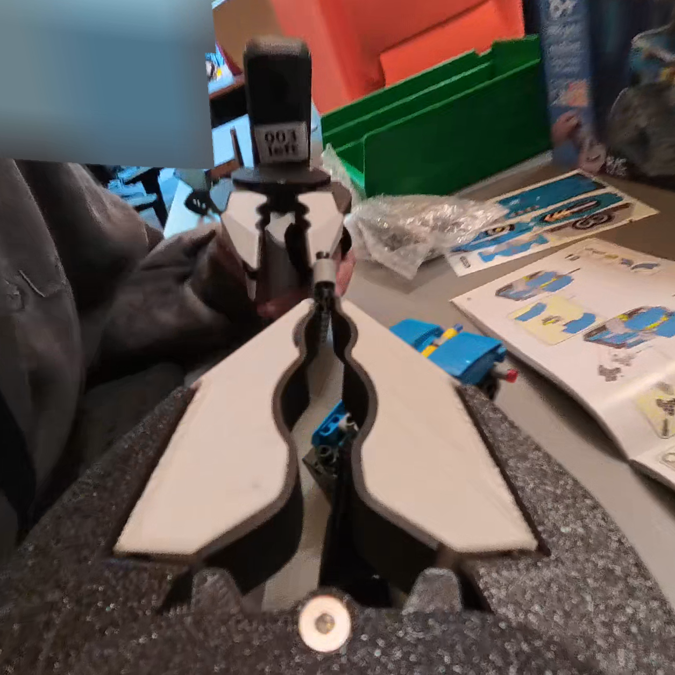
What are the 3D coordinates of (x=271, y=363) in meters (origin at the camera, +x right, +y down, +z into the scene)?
(-0.016, 0.007, 0.102)

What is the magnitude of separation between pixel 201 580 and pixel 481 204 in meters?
0.426

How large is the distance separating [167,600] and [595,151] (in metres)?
0.524

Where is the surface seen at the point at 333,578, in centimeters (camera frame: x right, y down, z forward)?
(-0.3, 12.2, 21.4)

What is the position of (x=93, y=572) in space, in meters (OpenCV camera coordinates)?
(-0.034, 0.033, 0.059)

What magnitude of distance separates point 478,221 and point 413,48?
0.382 meters

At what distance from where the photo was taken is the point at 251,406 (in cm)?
8.9

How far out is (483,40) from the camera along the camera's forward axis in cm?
65.2

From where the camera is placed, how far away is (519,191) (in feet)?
1.574

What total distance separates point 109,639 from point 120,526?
0.019 m

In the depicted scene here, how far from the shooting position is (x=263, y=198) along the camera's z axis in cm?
28.6

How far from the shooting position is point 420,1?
23.82 inches

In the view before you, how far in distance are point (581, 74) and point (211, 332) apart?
0.415 meters

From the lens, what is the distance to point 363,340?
11.0cm

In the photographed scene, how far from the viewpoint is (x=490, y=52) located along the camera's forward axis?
644 mm

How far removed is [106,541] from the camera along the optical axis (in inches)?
2.49

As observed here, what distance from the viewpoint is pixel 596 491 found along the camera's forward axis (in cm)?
21.0
